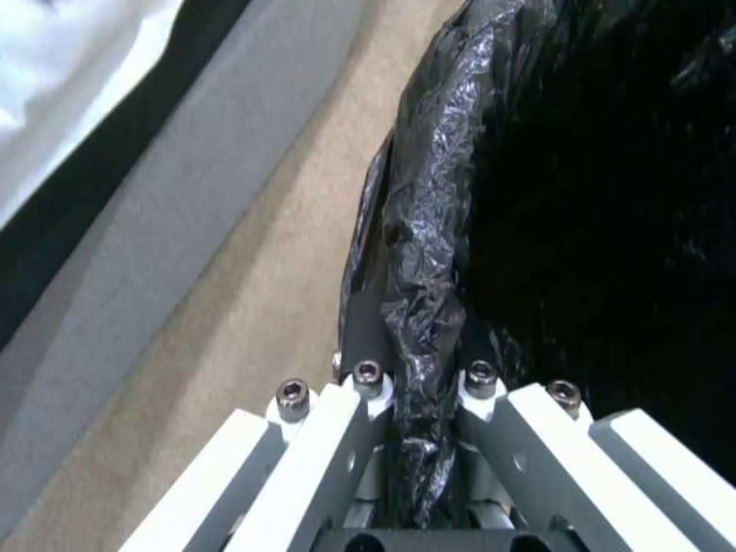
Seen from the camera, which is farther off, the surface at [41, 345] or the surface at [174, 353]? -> The surface at [174, 353]
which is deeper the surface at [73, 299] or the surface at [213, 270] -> The surface at [213, 270]
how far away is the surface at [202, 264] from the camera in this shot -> About 0.530 metres
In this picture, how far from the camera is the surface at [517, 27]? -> About 0.134 metres
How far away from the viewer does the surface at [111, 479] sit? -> About 0.438 metres
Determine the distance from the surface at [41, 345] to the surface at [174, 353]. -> About 0.145 metres
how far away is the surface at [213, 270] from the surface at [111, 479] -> About 0.226 metres
